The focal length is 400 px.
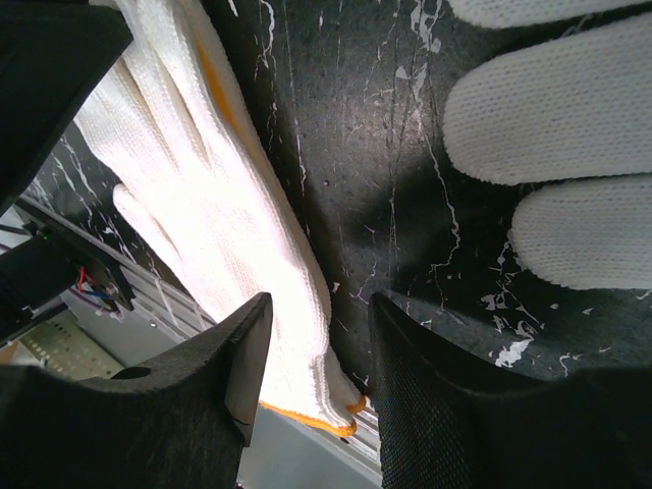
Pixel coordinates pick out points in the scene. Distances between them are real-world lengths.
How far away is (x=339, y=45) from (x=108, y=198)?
237mm

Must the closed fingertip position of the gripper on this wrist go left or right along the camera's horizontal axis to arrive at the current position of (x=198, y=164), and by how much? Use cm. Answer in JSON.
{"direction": "left", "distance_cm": 4.8}

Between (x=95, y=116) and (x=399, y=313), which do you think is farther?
(x=95, y=116)

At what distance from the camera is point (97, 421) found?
41 mm

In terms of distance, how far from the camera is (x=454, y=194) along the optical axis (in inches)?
4.47

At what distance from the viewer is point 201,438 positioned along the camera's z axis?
0.215ft

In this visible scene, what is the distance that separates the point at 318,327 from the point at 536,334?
0.083 m

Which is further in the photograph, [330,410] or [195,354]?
[330,410]

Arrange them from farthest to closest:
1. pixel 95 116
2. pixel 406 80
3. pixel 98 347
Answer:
pixel 98 347 > pixel 95 116 > pixel 406 80

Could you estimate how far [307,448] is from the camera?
1.083 ft

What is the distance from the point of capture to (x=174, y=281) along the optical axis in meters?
0.300

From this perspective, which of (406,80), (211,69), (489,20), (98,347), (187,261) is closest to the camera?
(489,20)

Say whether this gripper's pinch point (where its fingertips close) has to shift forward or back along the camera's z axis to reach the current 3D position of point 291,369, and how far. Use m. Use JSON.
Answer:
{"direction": "forward", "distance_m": 0.055}

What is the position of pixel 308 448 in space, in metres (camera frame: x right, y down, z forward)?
(-0.015, 0.165, 0.328)

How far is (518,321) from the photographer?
126 mm

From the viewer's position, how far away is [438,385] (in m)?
0.064

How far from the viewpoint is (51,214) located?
0.412 meters

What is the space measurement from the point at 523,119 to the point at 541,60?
0.039 feet

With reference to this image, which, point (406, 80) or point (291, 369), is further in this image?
point (291, 369)

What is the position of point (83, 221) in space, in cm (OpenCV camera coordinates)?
(-21.9, -2.5, 35.6)

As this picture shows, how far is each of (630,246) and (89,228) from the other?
0.390m

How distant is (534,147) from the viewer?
8.7 centimetres

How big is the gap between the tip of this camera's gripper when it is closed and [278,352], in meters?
0.067

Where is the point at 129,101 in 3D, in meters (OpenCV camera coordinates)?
(-0.081, -0.061, 0.163)

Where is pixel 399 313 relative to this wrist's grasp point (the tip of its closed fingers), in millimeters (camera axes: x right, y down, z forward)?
(24, -1, -33)

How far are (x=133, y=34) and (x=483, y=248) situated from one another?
0.459ft

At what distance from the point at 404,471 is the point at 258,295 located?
74mm
